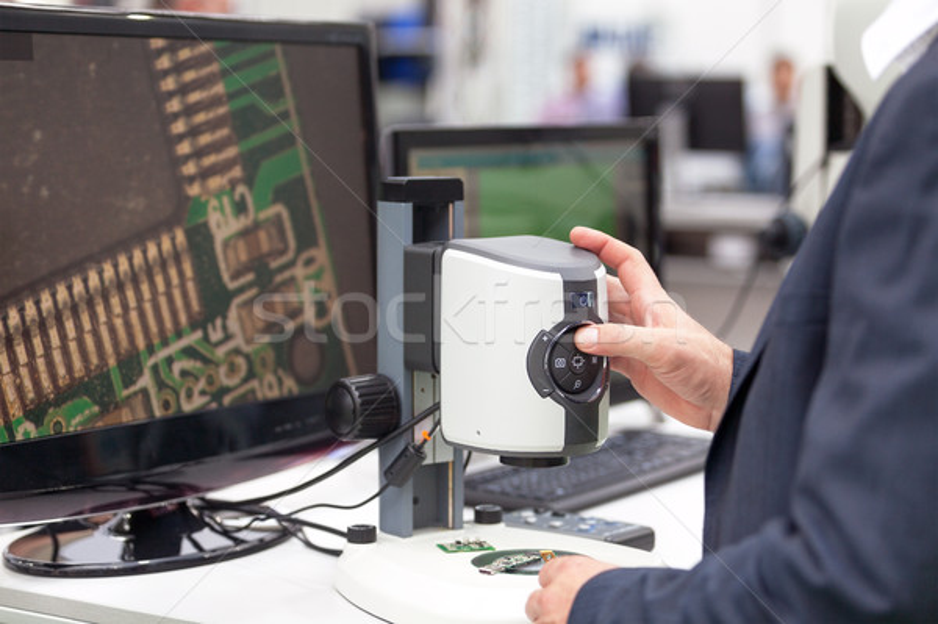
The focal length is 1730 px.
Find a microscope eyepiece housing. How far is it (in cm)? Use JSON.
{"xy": [518, 347], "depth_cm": 131.8}
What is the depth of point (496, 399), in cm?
132.9
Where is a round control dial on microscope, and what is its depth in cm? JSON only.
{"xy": [566, 366], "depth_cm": 132.4}
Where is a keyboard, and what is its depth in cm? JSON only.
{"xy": [593, 474], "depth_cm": 171.7}
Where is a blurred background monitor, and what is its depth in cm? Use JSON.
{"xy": [546, 180], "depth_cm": 179.8}
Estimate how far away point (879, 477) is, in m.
1.046
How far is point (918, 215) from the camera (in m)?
1.048
